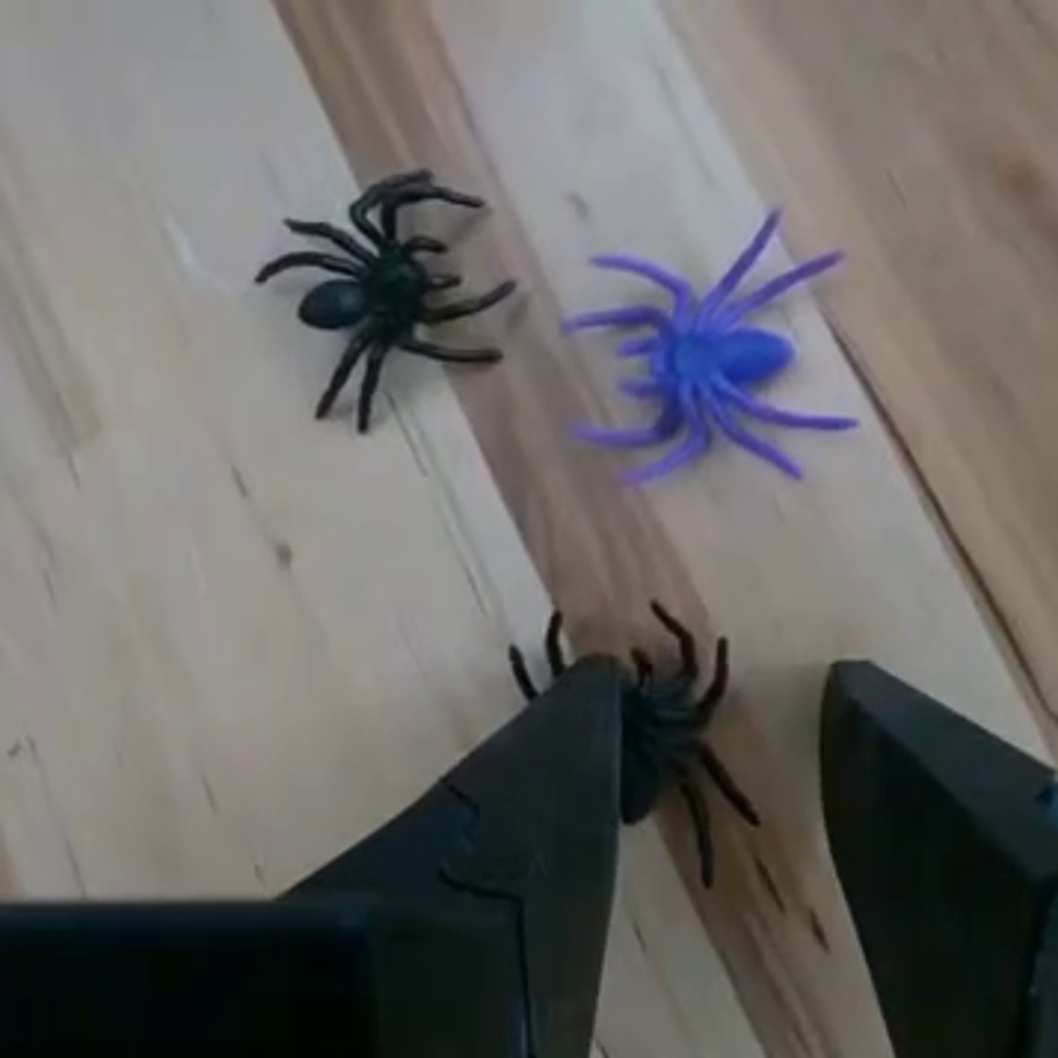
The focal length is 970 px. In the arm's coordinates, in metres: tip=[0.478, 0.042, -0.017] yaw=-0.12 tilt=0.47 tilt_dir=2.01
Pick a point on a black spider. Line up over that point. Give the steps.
Black spider: at (653, 727)
Where the gripper would land: (731, 698)
Offset right in the picture ≈ -0.006 m
Offset up in the picture ≈ -0.002 m
Picture right, in the arm's axes = (cos(yaw), sin(yaw)) = (cos(-0.12), sin(-0.12)) = (0.993, -0.120)
Picture up, in the arm's axes = (-sin(yaw), cos(yaw)) = (0.120, 0.993)
Move = offset right × picture right + offset up × picture up = -0.006 × (0.993, -0.120) + (-0.002) × (0.120, 0.993) = (-0.006, -0.001) m
Goal = tip + move = (0.478, 0.042) + (-0.006, -0.001) = (0.472, 0.041) m
Distance to move = √((-0.006)² + (-0.001)²) = 0.006 m
Already lined up (within 0.02 m)? 0.006 < 0.02, so yes
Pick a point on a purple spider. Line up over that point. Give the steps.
Purple spider: at (703, 357)
Where the gripper would land: (731, 698)
Offset right in the picture ≈ 0.000 m
Offset up in the picture ≈ 0.036 m
Picture right, in the arm's axes = (cos(yaw), sin(yaw)) = (cos(-0.12), sin(-0.12)) = (0.993, -0.120)
Picture up, in the arm's axes = (-sin(yaw), cos(yaw)) = (0.120, 0.993)
Move = offset right × picture right + offset up × picture up = 0.000 × (0.993, -0.120) + 0.036 × (0.120, 0.993) = (0.004, 0.036) m
Goal = tip + move = (0.478, 0.042) + (0.004, 0.036) = (0.482, 0.078) m
Distance to move = √(0.004² + 0.036²) = 0.036 m
Already lined up (within 0.02 m)? 0.036 ≥ 0.02, so no
